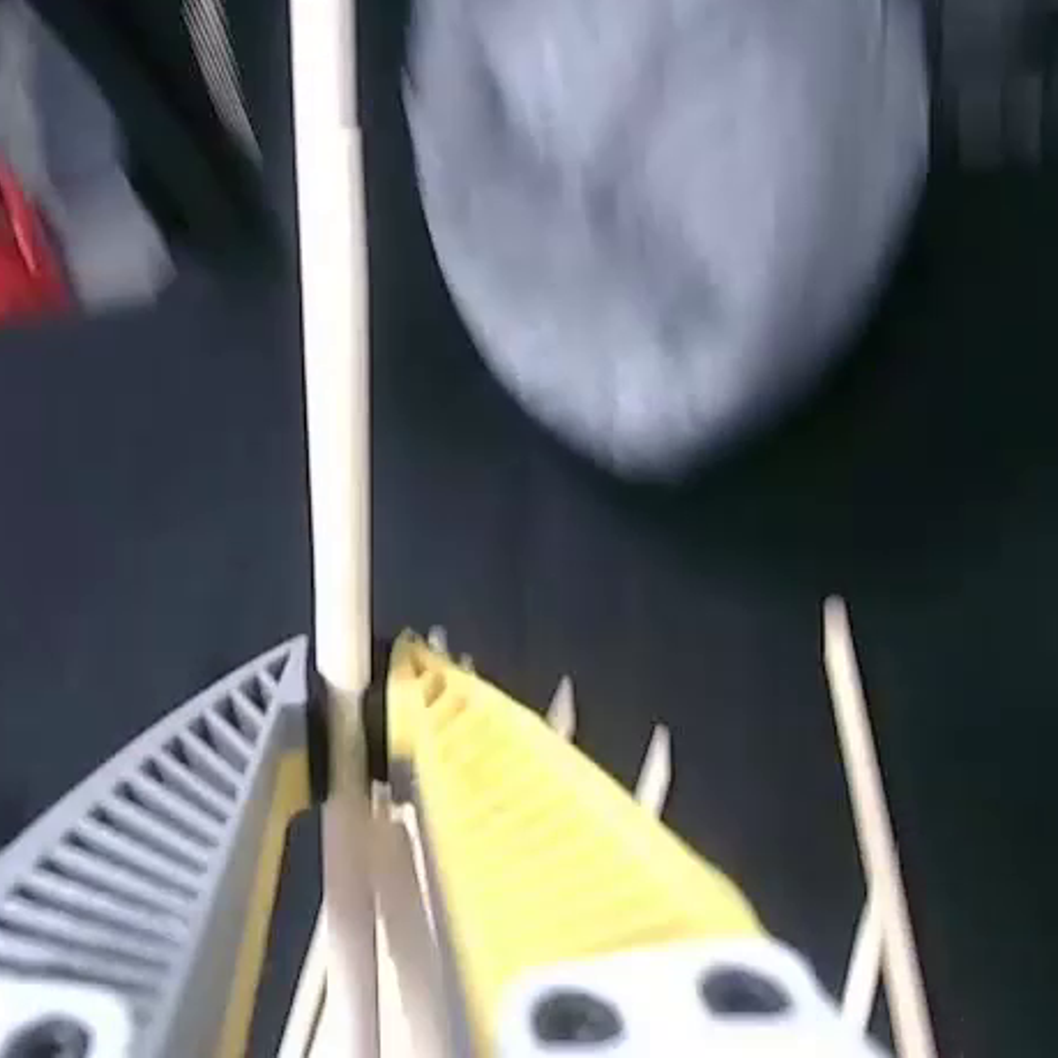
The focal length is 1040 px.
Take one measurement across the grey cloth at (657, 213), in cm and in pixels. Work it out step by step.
True size ≈ 14.0 cm
Edges: (425, 213), (911, 213)
Apparent size = 911 − 425 = 486 px
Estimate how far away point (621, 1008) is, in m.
0.074
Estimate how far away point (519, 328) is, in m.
0.321
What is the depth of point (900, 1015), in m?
0.243
